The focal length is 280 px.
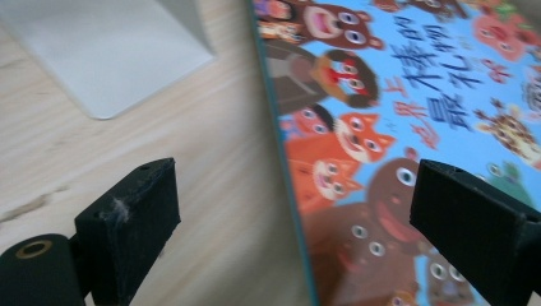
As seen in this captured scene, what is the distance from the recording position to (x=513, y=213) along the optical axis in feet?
0.201

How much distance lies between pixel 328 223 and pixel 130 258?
3.08 inches

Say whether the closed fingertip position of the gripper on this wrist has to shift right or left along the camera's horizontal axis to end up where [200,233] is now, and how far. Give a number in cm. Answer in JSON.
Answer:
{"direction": "left", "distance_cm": 4.5}

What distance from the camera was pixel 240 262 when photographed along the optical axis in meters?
0.138

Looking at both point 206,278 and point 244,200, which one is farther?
point 244,200

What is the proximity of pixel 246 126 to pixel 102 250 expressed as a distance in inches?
4.77

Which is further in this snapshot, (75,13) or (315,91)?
(75,13)

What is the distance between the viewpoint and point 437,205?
3.28 inches

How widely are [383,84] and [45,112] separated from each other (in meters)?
0.190

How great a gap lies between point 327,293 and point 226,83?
0.136 meters

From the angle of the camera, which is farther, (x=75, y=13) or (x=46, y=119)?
(x=75, y=13)

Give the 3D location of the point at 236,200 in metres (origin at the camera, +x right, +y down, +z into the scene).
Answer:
(-0.018, 0.026, 0.150)

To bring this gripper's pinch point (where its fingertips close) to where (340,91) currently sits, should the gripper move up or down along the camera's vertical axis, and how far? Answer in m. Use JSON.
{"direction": "up", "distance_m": 0.042}

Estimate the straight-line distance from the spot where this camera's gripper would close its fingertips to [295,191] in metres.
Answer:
0.012

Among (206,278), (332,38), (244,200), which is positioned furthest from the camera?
(332,38)

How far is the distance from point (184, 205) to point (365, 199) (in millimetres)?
90

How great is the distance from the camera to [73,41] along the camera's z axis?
0.554ft

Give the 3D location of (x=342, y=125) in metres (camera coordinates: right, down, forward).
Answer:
(0.037, -0.014, 0.142)

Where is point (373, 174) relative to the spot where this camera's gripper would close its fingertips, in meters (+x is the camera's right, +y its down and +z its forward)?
(0.040, 0.003, 0.020)

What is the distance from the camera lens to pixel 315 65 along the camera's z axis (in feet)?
0.520

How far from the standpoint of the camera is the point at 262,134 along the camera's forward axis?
0.172m

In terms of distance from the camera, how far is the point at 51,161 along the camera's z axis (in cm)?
13.7

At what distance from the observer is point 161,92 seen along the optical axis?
0.552 feet

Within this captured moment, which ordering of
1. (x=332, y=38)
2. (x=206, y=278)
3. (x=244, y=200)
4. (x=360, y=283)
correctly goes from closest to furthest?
(x=360, y=283) < (x=206, y=278) < (x=244, y=200) < (x=332, y=38)

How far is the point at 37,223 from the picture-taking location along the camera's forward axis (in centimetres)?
12.5

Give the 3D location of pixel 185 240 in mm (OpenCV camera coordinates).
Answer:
(-42, 43, 136)

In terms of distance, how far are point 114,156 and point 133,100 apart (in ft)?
0.120
